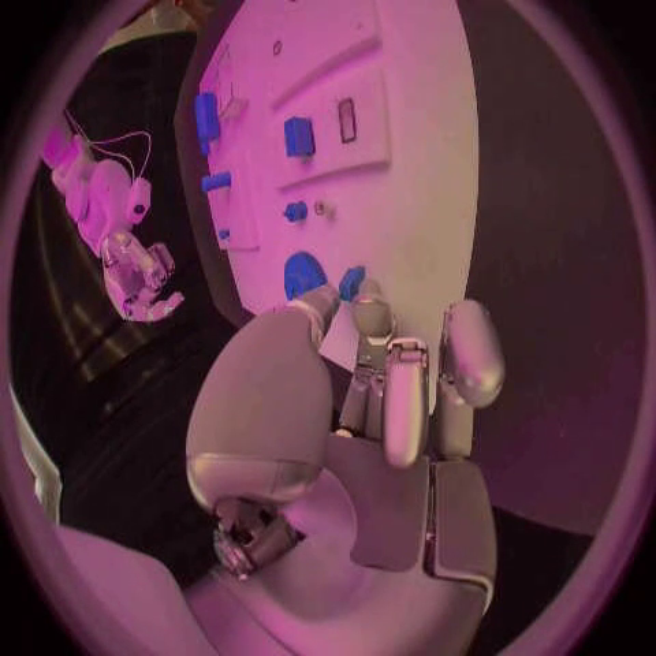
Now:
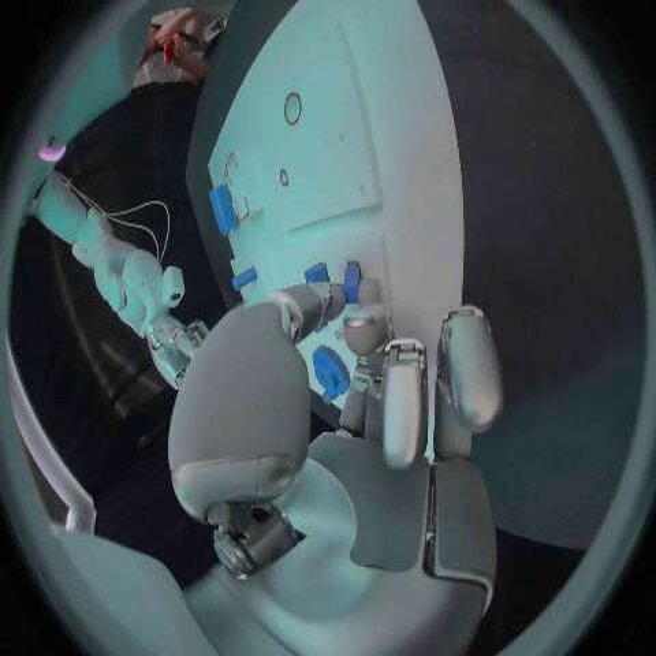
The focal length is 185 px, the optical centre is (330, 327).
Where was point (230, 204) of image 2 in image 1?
[214, 107]
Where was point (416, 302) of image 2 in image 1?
[428, 150]
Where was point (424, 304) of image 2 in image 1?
[439, 151]
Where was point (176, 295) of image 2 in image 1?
[140, 208]
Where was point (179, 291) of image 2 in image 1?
[144, 204]
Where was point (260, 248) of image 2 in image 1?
[239, 146]
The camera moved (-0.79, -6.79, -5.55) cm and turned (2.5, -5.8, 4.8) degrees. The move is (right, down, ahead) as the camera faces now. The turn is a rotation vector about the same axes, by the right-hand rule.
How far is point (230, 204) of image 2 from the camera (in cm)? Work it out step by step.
In image 1: (214, 107)
Lens distortion: too large to triangulate
Depth by eye: about 23.1 cm
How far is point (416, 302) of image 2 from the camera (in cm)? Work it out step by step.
In image 1: (428, 150)
Lens distortion: too large to triangulate
Depth by eye: about 13.2 cm
